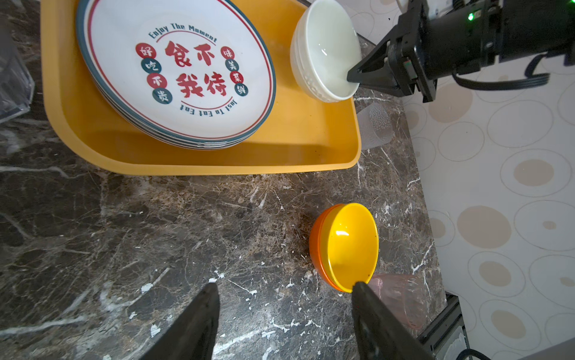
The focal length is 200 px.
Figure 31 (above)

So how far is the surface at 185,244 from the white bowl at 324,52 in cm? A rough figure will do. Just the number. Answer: 30
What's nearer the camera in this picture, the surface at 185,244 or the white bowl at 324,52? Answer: surface at 185,244
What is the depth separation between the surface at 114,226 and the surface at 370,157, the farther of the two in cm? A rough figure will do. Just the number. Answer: 27
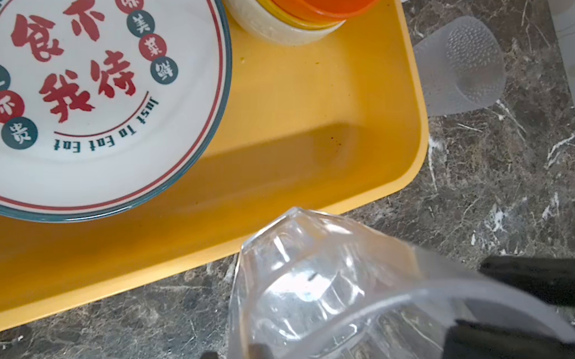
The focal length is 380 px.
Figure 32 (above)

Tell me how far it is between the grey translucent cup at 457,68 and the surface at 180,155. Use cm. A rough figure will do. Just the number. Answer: 23
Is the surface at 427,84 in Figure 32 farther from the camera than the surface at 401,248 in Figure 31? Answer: nope
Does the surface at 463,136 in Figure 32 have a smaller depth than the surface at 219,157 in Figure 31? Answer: nope
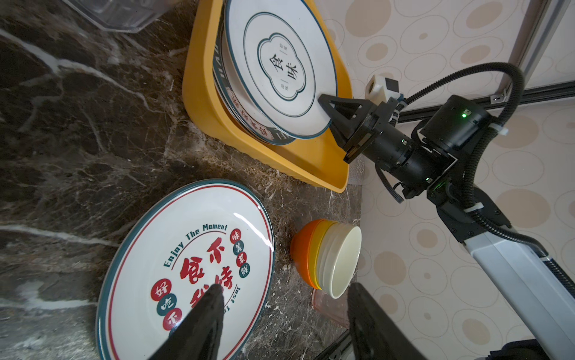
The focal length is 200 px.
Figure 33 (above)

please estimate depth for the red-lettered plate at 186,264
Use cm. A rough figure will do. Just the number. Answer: 21
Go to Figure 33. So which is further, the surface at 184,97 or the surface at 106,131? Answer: surface at 184,97
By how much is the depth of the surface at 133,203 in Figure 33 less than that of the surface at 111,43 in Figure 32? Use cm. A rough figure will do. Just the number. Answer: 5
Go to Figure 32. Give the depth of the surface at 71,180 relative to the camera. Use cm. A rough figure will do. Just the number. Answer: 21
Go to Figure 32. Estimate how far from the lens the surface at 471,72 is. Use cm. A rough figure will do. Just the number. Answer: 33
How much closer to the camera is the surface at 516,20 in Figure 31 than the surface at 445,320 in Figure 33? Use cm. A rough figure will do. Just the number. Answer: 44
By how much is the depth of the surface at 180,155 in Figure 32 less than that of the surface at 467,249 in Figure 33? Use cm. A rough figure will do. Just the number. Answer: 4
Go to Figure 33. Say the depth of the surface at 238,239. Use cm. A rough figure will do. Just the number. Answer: 26
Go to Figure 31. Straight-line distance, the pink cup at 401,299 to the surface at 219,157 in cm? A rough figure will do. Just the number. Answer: 34
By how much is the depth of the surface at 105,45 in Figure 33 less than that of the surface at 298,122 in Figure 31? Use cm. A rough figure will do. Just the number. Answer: 19
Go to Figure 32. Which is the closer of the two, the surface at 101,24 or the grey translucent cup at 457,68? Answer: surface at 101,24
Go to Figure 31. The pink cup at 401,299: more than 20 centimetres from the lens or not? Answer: yep
